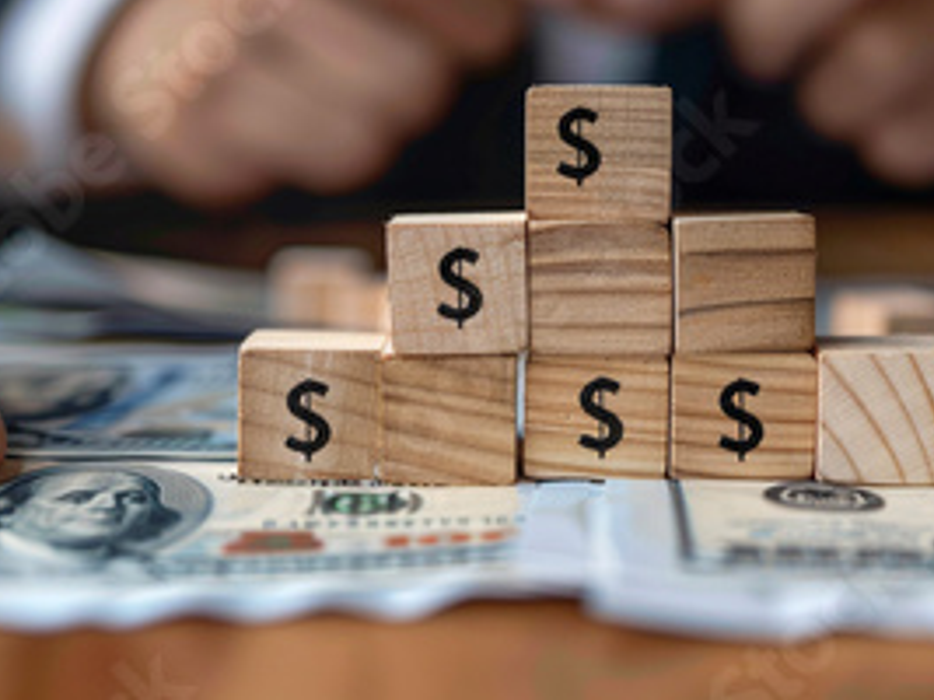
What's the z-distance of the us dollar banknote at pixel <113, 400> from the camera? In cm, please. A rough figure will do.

It's roughly 27cm from the lens.

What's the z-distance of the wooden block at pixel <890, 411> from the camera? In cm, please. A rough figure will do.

It's roughly 22cm from the lens.

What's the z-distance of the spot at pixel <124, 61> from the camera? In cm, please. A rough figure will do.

It's roughly 44cm from the lens.

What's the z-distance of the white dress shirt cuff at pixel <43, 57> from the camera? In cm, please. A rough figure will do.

It's roughly 43cm from the lens.

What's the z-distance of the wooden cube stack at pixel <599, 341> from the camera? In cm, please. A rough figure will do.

It's roughly 22cm from the lens.

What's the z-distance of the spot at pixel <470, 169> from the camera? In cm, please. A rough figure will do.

It's roughly 48cm from the lens.

